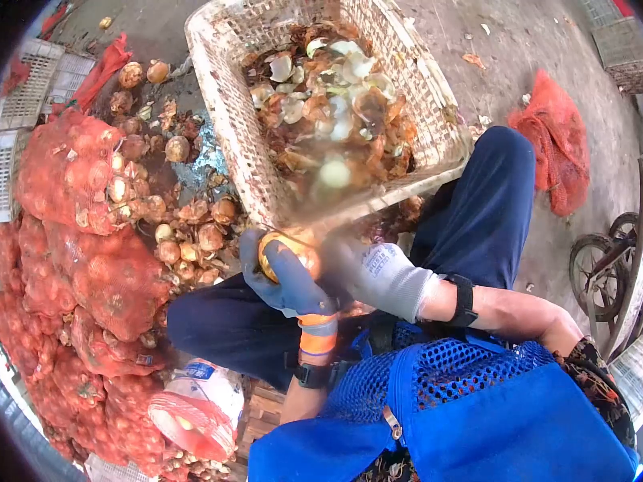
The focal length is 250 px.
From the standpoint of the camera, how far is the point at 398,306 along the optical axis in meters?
0.263

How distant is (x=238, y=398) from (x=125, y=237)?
0.628 metres

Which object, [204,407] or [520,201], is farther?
[204,407]

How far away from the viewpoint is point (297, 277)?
10.40 inches

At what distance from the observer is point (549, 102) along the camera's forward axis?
44.5 centimetres

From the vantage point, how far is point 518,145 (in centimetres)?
22.6

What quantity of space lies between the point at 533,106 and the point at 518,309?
2.266ft

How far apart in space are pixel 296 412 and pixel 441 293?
249 millimetres

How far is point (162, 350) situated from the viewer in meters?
0.774

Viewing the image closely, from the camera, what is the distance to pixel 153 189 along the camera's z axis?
64.7 centimetres

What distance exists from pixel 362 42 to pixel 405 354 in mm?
589

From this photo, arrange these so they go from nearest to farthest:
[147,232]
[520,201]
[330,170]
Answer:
[520,201] → [330,170] → [147,232]

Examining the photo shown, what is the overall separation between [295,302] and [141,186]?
2.141 feet

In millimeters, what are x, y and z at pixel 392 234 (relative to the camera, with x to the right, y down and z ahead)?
(176, -17, 599)

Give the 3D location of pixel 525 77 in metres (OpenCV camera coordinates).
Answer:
(0.667, -0.560, 0.469)

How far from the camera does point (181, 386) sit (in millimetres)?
556

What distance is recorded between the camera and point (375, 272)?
0.876 feet

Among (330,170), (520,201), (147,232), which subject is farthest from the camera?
(147,232)

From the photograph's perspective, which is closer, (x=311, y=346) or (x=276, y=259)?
(x=276, y=259)

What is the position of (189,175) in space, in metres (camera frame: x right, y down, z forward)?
(-0.389, -0.193, 0.637)

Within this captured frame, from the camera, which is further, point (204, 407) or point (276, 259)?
point (204, 407)

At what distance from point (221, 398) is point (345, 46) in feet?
3.267

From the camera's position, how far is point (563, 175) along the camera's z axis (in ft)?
1.551
